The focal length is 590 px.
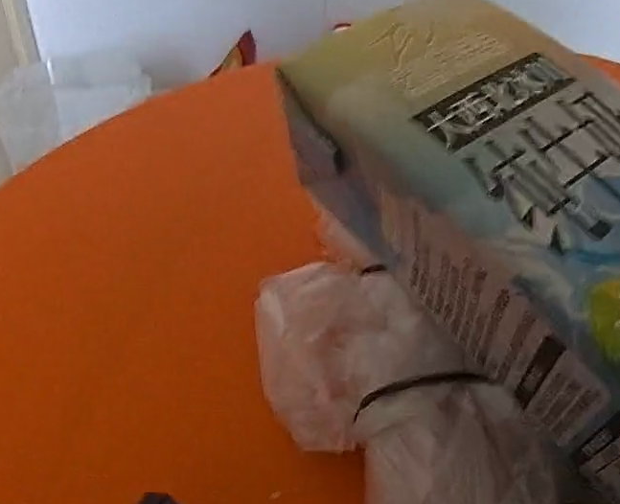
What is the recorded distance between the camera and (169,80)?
3.676 ft

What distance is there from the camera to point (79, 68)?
1073mm

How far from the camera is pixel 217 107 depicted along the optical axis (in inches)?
11.20

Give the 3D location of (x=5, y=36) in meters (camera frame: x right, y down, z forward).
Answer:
(-0.551, -0.404, 0.942)

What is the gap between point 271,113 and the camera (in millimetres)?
279

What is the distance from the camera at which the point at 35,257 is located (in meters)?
0.220

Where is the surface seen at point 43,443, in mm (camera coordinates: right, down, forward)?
(-84, 57, 167)

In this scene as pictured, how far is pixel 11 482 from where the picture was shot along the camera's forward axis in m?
0.159

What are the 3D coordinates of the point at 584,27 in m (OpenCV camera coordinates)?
(0.502, -0.439, 0.993)

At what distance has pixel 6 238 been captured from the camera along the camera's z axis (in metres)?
0.230

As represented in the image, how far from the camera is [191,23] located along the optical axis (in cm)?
103.4

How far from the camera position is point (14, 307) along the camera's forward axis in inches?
8.03
